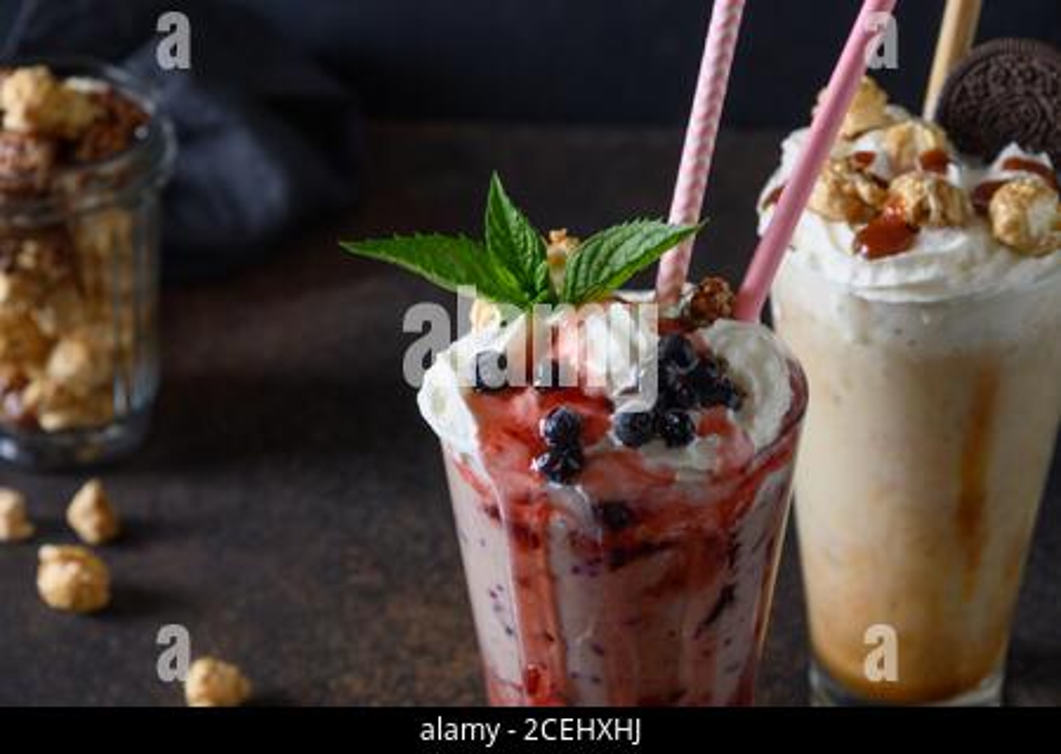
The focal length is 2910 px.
Distance of the mint leaf sprig from the lens? (in m) Leave out the unit. -> 0.663
Distance of the berry milkshake glass seen at (x=609, y=465) from the lens? (in m) Leave out the unit. -> 0.638
Distance of the clear drinking glass seen at (x=628, y=580) from the lens? (in m) Leave out the unit. -> 0.660
Distance of the surface at (x=218, y=347) from the lens? (in m) Leave out the unit. -> 0.925
Distance of the surface at (x=753, y=566) from the lens? (in m) Leave out the unit. -> 0.677
Distance of the surface at (x=376, y=566) from the lens? (in m) Leave out the unit. -> 0.833
In the actual world, the surface at (x=376, y=566) is how far from the mint leaf sprig seen at (x=526, y=255)? (in m) Leave out the unit. -> 0.193
